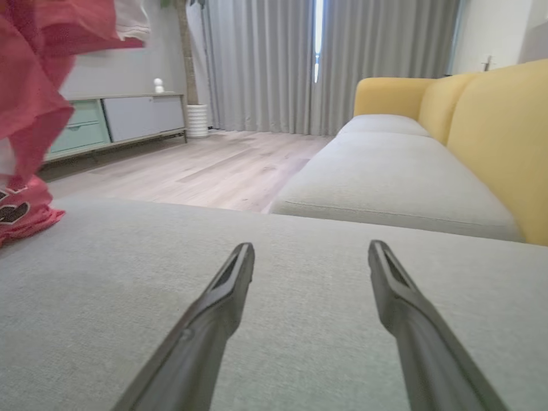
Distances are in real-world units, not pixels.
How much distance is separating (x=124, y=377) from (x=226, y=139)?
10.916ft

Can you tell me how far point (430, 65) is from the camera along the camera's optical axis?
3034 millimetres

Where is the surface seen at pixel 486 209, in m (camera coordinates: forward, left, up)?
(0.561, -0.461, -0.006)

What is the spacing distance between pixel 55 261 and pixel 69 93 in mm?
2549

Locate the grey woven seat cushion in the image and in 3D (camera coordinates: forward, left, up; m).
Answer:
[295,319], at (0.241, -0.019, -0.101)

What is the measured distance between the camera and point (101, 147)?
2.272 m

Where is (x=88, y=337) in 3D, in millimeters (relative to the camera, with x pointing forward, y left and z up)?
(243, 156, -111)

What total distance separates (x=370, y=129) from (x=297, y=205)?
4.023ft

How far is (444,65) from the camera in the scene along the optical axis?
298.8 centimetres

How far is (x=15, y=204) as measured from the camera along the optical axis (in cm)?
40.0

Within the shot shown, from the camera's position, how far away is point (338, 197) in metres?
0.636

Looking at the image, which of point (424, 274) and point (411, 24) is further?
point (411, 24)

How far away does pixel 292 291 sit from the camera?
0.275 metres

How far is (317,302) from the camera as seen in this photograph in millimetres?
258

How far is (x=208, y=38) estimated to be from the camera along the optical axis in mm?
3790

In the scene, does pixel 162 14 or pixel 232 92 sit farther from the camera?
pixel 232 92

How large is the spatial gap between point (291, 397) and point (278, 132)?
3.862 meters

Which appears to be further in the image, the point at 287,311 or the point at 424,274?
the point at 424,274
